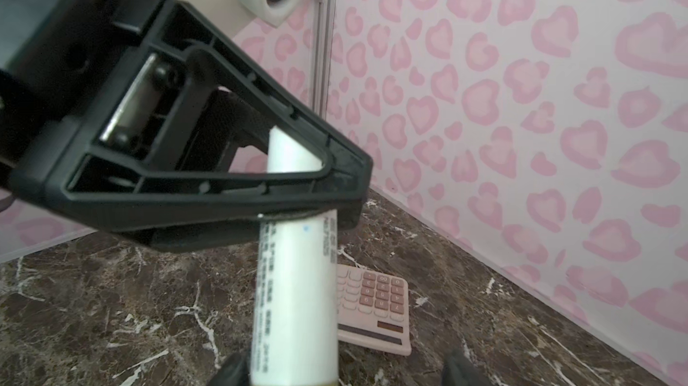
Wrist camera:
[INFO] sideways move to the pink calculator at (377, 310): 4.9 cm to the right
[INFO] the pink calculator at (377, 310) forward separation from the jaw tips along the approach axis: 24.6 cm
